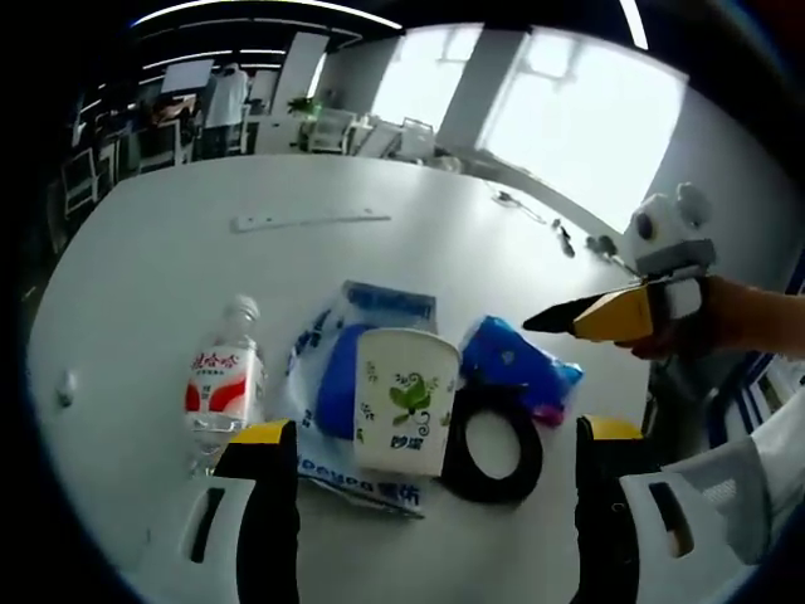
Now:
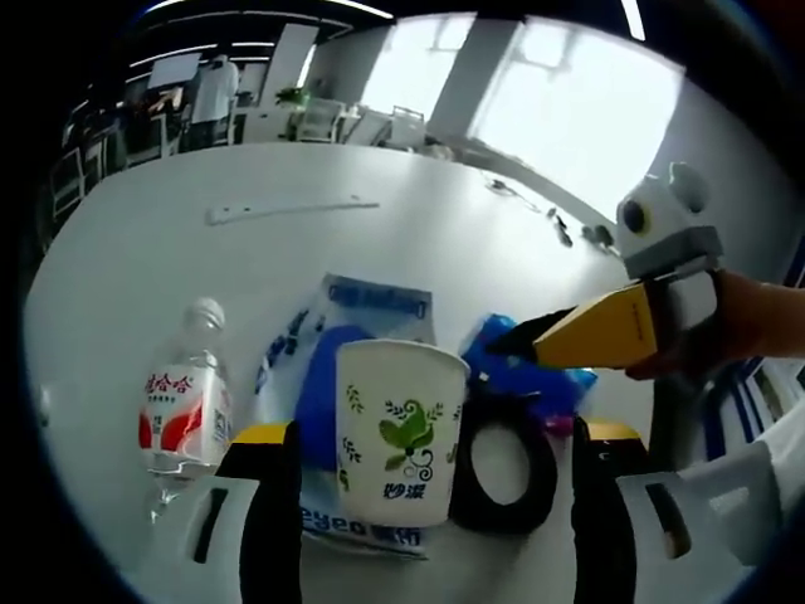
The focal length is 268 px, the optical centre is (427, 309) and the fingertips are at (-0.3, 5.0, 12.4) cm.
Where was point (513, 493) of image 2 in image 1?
[504, 470]
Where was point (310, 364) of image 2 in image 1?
[331, 354]
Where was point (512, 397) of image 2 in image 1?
[503, 387]
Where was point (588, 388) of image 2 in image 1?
[573, 383]
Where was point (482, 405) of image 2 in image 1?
[476, 393]
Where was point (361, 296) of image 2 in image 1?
[375, 299]
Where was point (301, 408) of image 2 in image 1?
[323, 387]
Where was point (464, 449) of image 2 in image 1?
[459, 427]
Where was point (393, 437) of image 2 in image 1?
[399, 400]
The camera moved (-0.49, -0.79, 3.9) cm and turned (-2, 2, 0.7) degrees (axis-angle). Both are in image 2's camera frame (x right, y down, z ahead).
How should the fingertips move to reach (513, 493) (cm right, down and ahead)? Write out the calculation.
Same point in image 1: (504, 470)
Lens distortion: too large to triangulate
Depth ≈ 15.2 cm
Right of the camera ≈ 6.2 cm
Down from the camera ≈ 13.3 cm
From the fingertips = (right, down, depth) − fingertips = (6.2, 13.3, 15.2) − (-0.3, 5.0, 12.4) = (6.5, 8.3, 2.8) cm
Between the fingers? no
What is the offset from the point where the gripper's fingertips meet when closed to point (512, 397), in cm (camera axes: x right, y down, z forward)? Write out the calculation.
Same point in image 1: (503, 387)
Lens distortion: small
Corrected for the turn = (503, 387) rotated by (2, -2, -0.7) degrees = (493, 375)
Disparity in y = 375 − 397 = -22 px
Pixels from centre = 375 − 309 = 66 px
Depth = (focal length × move down − pixels from centre × move ahead) / disparity = (268 × (-0.79) − 66 × 3.9) / (-22) = (-211.72 − 257.4) / (-22) = -469.12 / (-22) = 21.3 cm
Right of the camera ≈ 7.3 cm
Down from the camera ≈ 7.5 cm
From the fingertips = (right, down, depth) − fingertips = (7.3, 7.5, 21.3) − (-0.3, 5.0, 12.4) = (7.6, 2.5, 8.9) cm
Between the fingers? no
